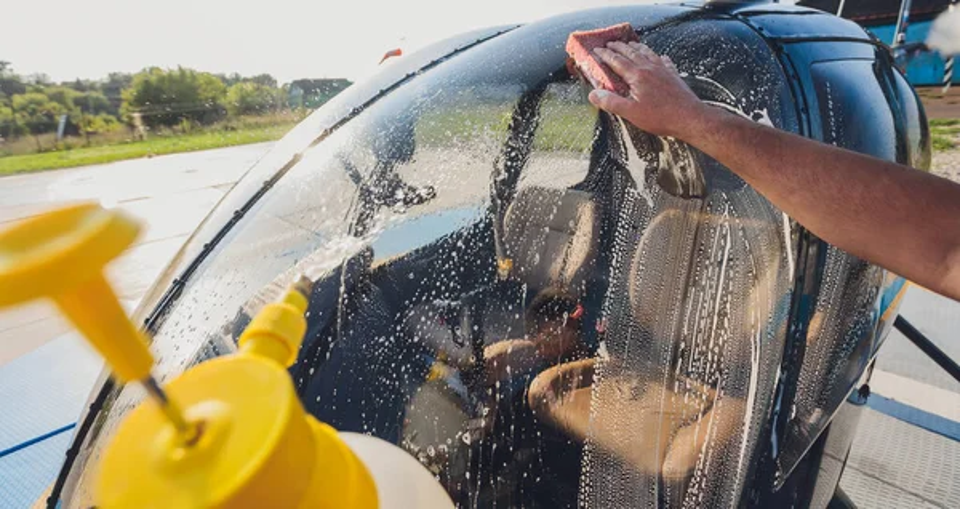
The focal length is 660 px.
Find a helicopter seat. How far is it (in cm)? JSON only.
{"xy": [543, 252], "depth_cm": 222.1}
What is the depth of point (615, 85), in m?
1.863
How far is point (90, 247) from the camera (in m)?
0.733
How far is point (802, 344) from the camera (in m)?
1.965
